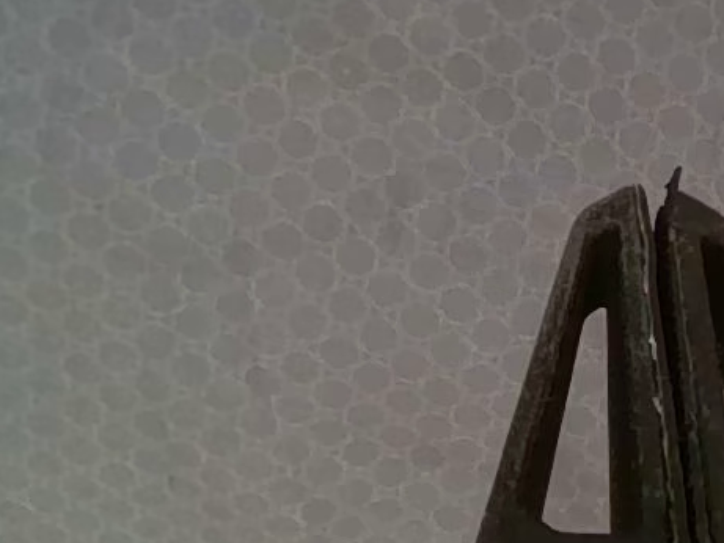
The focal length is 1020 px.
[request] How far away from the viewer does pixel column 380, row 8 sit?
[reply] 18.3 cm
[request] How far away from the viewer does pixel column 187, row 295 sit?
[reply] 19.7 cm
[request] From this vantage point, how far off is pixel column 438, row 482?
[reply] 20.9 cm
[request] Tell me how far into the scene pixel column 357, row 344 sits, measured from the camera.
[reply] 19.5 cm
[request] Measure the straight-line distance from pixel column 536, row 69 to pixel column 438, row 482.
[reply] 8.5 cm
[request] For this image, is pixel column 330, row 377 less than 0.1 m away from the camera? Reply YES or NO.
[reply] NO
